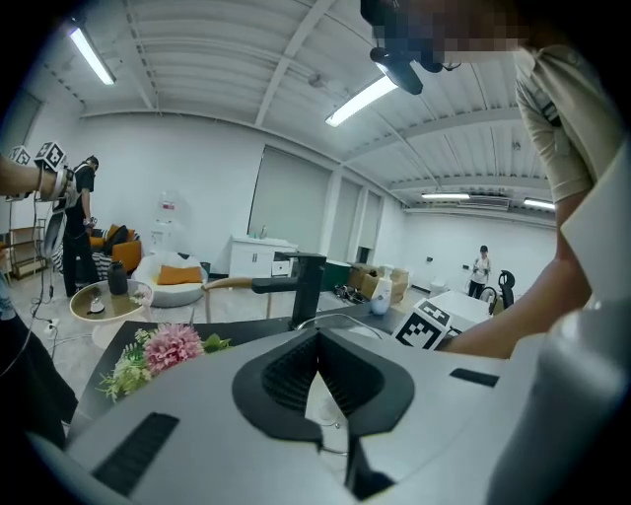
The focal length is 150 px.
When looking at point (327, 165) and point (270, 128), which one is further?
point (327, 165)

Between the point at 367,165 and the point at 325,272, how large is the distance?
2661 mm

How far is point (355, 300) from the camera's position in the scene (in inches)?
94.42

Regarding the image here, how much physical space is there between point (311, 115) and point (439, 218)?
457.3 cm

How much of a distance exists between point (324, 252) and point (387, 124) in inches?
104.15

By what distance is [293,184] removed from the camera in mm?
2805

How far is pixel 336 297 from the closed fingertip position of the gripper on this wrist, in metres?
2.576

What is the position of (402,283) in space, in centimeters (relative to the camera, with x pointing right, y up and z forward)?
(169.6, -58.4, 264.2)

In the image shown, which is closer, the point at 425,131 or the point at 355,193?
the point at 425,131

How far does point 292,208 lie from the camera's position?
2897mm

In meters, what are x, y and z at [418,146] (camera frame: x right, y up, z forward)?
(1.790, 1.878, 1.955)

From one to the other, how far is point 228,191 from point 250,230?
0.773 meters

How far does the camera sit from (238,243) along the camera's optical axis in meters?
1.948

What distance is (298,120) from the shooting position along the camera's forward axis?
1994 mm

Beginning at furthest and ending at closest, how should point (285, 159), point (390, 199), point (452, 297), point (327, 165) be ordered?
point (390, 199), point (327, 165), point (285, 159), point (452, 297)

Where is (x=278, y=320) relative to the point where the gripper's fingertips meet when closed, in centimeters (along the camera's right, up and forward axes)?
(-10.5, -11.9, 25.1)

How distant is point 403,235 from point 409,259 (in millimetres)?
914

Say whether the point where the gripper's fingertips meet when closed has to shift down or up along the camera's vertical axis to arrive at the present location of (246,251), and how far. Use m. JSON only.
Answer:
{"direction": "up", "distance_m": 0.093}

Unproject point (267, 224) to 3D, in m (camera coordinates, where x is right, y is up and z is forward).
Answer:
(-0.907, 0.553, 2.690)

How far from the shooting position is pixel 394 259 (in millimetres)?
4846

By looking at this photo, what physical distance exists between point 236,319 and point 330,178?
10.700ft

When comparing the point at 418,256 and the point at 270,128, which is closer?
the point at 270,128

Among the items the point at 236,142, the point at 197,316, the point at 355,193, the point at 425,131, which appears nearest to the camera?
the point at 197,316

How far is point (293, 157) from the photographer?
2.683 metres

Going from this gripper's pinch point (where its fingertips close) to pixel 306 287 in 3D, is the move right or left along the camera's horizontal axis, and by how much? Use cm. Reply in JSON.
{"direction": "left", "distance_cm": 3.0}

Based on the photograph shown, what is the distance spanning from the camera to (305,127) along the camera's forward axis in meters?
2.168

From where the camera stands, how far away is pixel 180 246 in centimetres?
189.8
